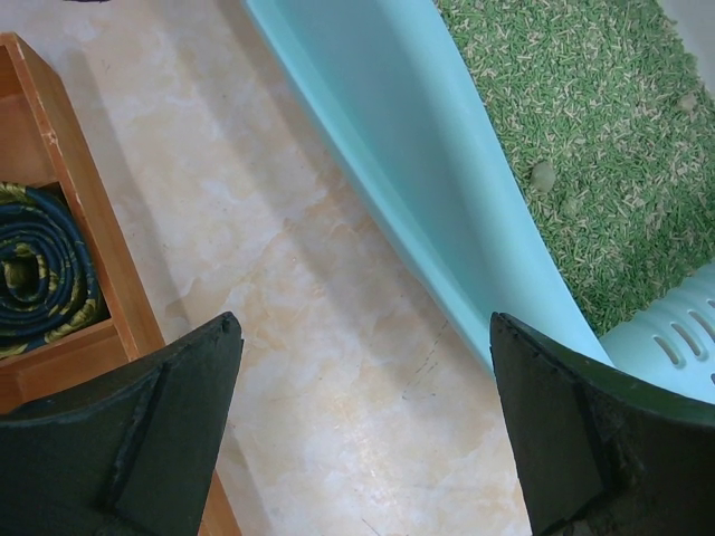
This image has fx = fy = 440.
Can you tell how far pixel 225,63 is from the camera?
304 mm.
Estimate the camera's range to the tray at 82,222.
235 mm.
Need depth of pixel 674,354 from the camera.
217 mm.
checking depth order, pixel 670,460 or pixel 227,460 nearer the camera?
Pixel 670,460.
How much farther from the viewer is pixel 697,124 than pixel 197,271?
51 mm.
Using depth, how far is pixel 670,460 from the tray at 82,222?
267 mm.
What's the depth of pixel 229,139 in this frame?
299 mm.
